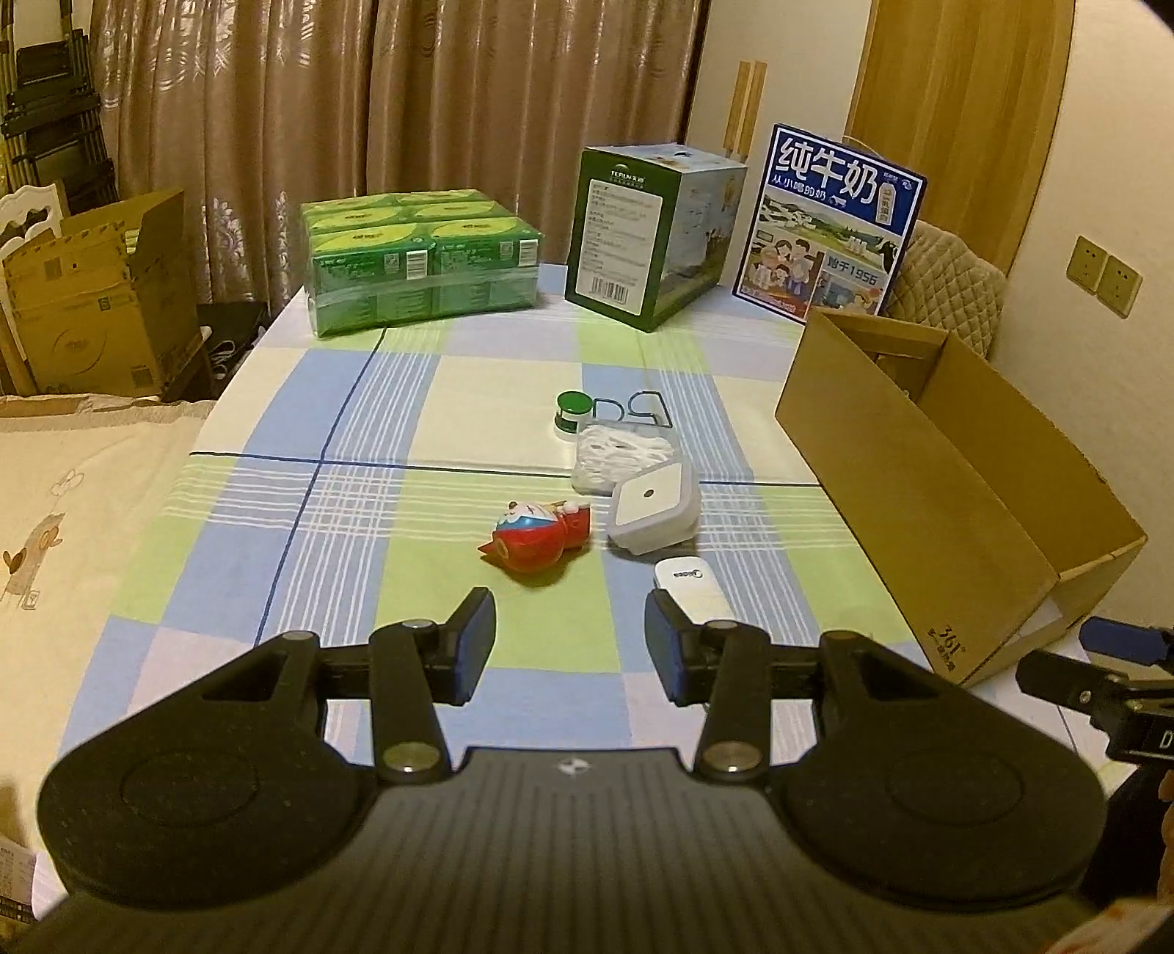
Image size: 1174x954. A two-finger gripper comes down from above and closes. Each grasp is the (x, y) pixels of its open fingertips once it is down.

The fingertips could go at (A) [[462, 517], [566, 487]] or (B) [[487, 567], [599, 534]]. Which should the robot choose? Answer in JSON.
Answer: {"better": "B", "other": "misses"}

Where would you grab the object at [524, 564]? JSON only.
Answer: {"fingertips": [[487, 525], [587, 563]]}

